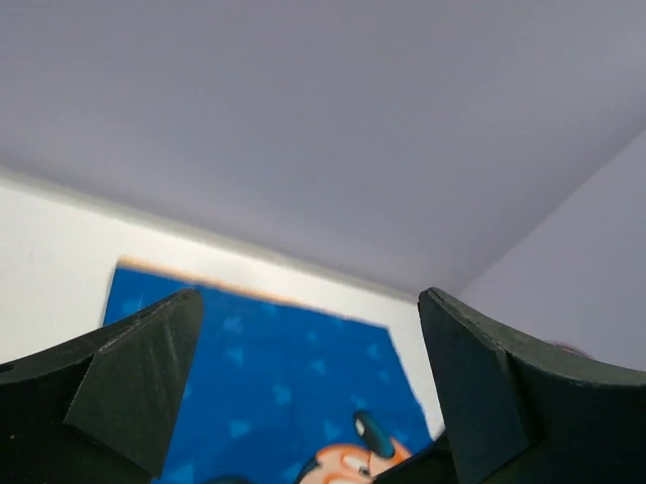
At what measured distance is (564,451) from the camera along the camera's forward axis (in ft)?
0.21

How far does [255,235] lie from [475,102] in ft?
1.62

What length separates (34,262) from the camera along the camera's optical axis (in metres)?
0.54

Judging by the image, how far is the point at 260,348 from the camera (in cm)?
64.4

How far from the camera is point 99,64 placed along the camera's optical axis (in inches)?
21.60

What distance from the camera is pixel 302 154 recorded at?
0.72m

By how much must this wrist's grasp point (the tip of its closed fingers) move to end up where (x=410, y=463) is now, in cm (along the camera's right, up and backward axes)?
(8.8, -19.3, -23.1)

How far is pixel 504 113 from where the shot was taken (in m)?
0.74

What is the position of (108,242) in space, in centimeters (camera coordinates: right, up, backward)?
(-35.2, 0.8, -63.4)

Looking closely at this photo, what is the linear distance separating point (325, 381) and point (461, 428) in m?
0.59

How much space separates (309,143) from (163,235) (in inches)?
12.33

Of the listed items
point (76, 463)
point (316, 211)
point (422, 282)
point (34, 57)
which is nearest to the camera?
point (76, 463)

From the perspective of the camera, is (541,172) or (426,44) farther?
(541,172)

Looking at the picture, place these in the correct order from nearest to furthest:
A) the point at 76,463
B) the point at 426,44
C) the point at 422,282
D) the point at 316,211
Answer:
the point at 76,463
the point at 426,44
the point at 316,211
the point at 422,282

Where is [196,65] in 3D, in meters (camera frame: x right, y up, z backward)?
(-0.190, 0.269, -0.576)

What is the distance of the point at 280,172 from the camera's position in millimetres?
734

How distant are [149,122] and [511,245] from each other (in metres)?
0.88

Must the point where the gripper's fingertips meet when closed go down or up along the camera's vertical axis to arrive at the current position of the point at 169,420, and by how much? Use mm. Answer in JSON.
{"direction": "down", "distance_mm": 36}

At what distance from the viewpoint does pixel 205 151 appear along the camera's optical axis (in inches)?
26.56

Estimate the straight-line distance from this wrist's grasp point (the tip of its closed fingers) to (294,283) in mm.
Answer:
687

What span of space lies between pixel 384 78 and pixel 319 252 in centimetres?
39.9

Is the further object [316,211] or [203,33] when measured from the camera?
[316,211]

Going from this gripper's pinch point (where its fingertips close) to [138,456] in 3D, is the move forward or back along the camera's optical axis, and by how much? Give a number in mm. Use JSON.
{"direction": "back", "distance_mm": 51}

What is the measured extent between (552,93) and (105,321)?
848mm

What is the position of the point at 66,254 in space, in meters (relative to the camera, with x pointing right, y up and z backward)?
(-0.381, -0.010, -0.574)

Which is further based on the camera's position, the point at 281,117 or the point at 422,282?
the point at 422,282

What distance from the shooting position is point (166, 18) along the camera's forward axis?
52.7 cm
